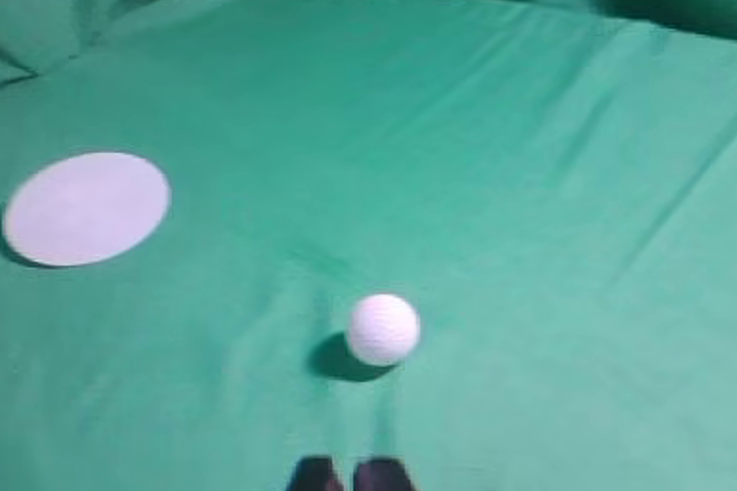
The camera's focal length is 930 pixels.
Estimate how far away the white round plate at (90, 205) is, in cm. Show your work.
Actual size ~ 12.1 cm
Opposite edges: (5, 232), (168, 186)
Size in pixels = sqrt((168 - 5)**2 + (232 - 186)**2) = 169 px
Distance = focal length * actual size / size in pixels = 930 * 12.1 / 169 = 66.6 cm
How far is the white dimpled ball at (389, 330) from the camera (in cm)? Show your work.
Actual size ~ 3.9 cm
Opposite edges: (348, 330), (419, 330)
Size in pixels = 419 - 348 = 71 px
Distance = focal length * actual size / size in pixels = 930 * 3.9 / 71 = 51.1 cm
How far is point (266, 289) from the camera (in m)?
0.599
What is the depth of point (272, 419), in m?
0.512
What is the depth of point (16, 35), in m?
0.866
